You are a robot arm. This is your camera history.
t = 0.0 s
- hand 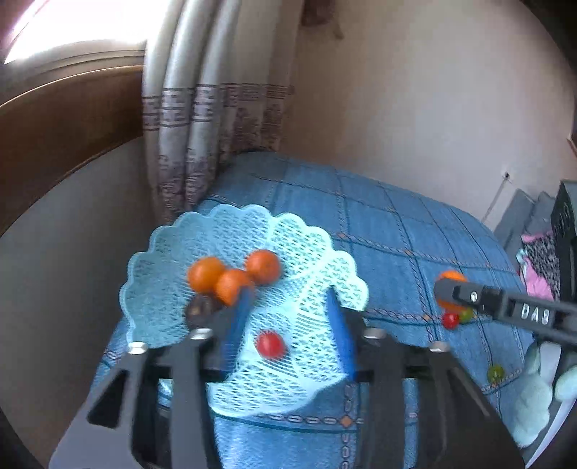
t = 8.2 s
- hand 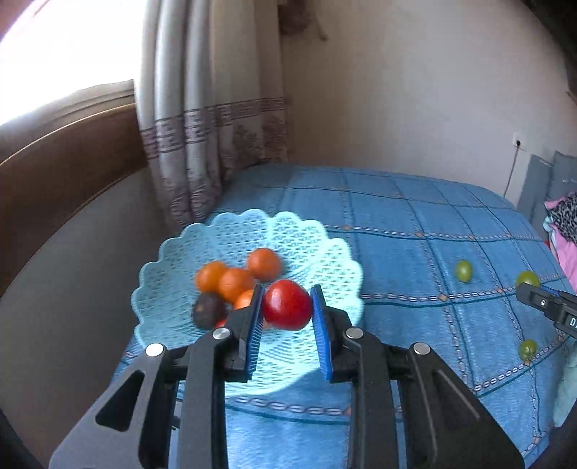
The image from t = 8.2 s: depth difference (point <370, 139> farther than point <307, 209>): 0.656 meters
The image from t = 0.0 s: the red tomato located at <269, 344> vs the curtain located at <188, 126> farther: the curtain
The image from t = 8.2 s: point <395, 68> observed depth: 0.780 meters
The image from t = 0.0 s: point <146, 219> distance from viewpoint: 0.322 meters
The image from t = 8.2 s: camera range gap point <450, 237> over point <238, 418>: 0.181 meters
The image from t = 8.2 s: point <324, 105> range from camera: 0.978 meters
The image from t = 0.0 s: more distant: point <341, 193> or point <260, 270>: point <341, 193>
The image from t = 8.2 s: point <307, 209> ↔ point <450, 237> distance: 0.266 meters
